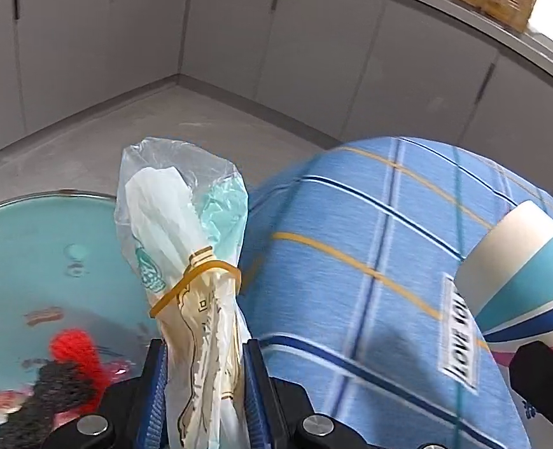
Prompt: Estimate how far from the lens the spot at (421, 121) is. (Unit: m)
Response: It's roughly 1.368 m from the lens.

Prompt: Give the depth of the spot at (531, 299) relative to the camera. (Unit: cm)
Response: Estimated at 11.5 cm.

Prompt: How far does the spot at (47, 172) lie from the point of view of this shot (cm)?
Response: Maybe 113.2 cm.

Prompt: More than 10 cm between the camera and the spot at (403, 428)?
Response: Yes

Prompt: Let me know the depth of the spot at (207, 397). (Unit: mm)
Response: About 92 mm from the camera.

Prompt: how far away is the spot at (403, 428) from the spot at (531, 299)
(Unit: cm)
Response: Best guess: 10.1 cm.

